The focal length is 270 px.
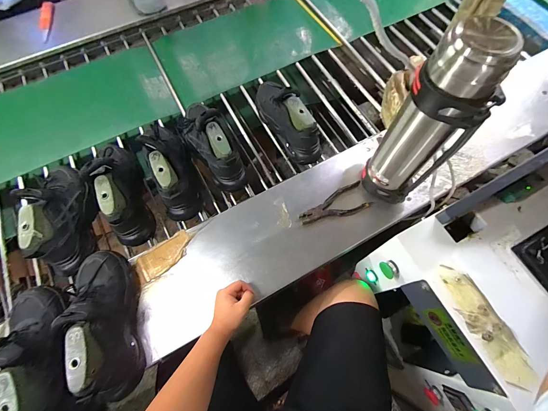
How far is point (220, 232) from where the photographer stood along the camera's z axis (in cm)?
67.5

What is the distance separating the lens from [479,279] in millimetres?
482

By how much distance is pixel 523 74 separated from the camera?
876 millimetres

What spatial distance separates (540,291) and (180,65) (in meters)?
1.138

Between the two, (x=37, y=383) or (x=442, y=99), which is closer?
(x=442, y=99)

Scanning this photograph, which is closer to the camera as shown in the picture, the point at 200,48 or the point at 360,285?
the point at 360,285

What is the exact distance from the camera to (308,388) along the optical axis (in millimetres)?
579

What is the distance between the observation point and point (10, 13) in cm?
99.7

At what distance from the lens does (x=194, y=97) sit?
88.9cm

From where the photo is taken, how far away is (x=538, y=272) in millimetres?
474

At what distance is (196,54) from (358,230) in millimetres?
847

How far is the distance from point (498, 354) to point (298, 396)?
388 mm

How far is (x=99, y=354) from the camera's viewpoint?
474 millimetres

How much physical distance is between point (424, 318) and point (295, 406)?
0.328 m

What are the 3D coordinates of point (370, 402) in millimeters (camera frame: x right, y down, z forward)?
(193, 392, 527)

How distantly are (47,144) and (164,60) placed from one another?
530 mm

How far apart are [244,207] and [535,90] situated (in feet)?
3.242

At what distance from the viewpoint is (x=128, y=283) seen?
58.7cm

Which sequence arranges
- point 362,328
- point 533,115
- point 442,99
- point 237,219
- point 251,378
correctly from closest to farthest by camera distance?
point 442,99, point 362,328, point 237,219, point 533,115, point 251,378

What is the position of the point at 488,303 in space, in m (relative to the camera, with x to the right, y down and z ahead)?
(0.380, 0.174, 0.464)

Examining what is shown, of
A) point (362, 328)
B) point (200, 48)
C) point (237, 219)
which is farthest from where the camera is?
point (200, 48)

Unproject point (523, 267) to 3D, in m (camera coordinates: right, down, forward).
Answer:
(0.458, 0.114, 0.478)

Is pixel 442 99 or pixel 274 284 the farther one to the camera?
pixel 274 284
